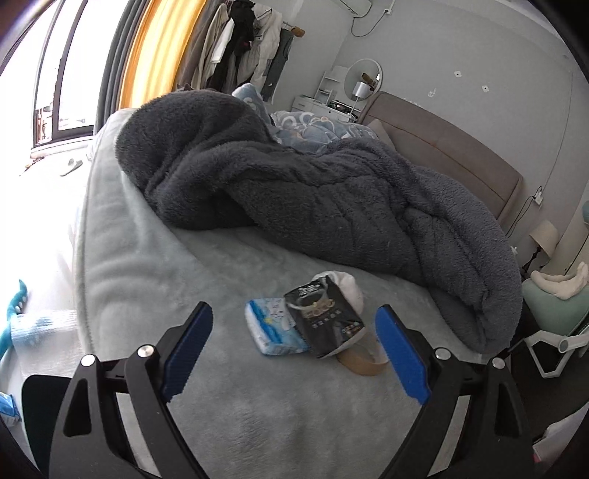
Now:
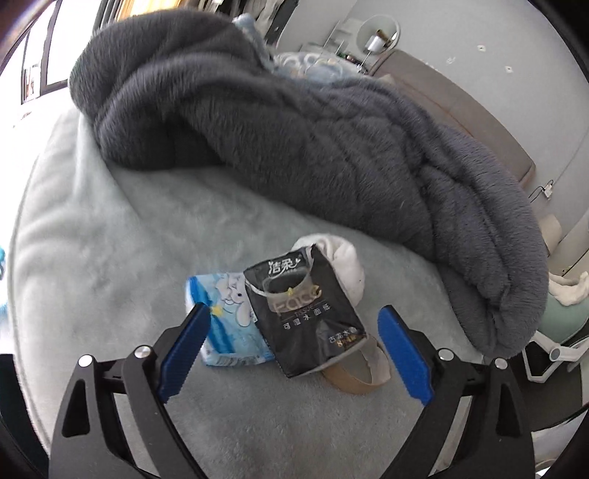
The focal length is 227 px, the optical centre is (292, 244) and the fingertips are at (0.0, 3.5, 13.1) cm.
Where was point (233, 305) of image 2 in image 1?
[278, 317]
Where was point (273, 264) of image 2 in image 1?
[302, 289]
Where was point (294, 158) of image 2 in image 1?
[306, 219]
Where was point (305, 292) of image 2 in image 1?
[324, 304]
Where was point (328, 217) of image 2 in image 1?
[334, 260]
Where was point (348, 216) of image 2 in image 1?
[348, 258]
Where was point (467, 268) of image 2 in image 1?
[449, 284]
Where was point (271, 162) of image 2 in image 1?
[291, 224]
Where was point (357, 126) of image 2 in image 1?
[349, 187]
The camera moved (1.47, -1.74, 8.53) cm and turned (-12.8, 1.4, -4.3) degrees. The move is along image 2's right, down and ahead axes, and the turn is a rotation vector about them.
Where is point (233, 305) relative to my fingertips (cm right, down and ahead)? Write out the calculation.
In image 1: (278, 317)
Lens distortion: small
With the camera's turn undone = (278, 317) rotated by (12.8, -1.4, 4.3) degrees = (270, 263)
Parallax in y = 263 - 305 = -42 px
Pixels from centre = 263 - 244 = 19 px
Depth = (focal length * move down - pixels from centre * move ahead) / parallax = (227 * (-1.74) - 19 * 8.53) / (-42) = (-394.98 - 162.07) / (-42) = -557.05 / (-42) = 13.3 cm
Right of the camera ≈ -3.6 cm
Down from the camera ≈ 3.7 cm
Offset = (right, down, depth) - fingertips = (-3.6, 3.7, 13.3) - (0.0, 3.5, 13.1) = (-3.6, 0.2, 0.2) cm
Is that point where the fingertips would close? maybe
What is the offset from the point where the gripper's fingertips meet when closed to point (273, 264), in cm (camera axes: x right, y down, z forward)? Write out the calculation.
In image 1: (302, 289)
Lens distortion: small
With the camera's turn undone = (302, 289) rotated by (12.8, -1.4, 4.3) degrees = (295, 238)
Parallax in y = 238 - 264 = -26 px
Pixels from centre = 238 - 244 = -6 px
Depth = (focal length * move down - pixels from centre * move ahead) / parallax = (227 * (-1.74) - (-6) * 8.53) / (-26) = (-394.98 - (-51.18)) / (-26) = -343.8 / (-26) = 13.2 cm
Right of the camera = (x - centre x) * depth / focal length = (273 - 292) * 13.2 / 227 = -1.1 cm
Down from the camera = (y - centre y) * depth / focal length = (264 - 244) * 13.2 / 227 = 1.2 cm
Offset = (right, down, depth) - fingertips = (-1.1, 1.2, 13.2) - (0.0, 3.5, 13.1) = (-1.1, -2.3, 0.1) cm
Is that point where the fingertips would close? no
